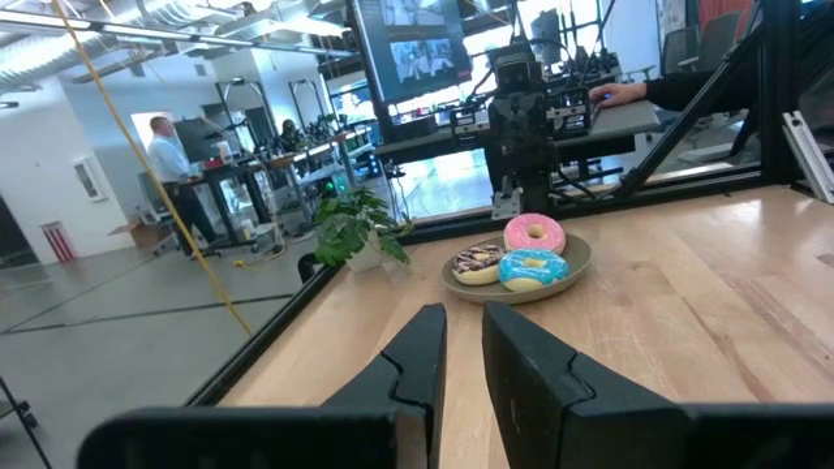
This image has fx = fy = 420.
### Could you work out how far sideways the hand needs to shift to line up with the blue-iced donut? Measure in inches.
right by 4.7 in

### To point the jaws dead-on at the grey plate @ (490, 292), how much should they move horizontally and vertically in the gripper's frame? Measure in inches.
right by 3.0 in and down by 7.3 in

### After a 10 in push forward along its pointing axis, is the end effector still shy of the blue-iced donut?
yes

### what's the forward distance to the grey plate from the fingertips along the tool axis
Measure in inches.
14.7 in

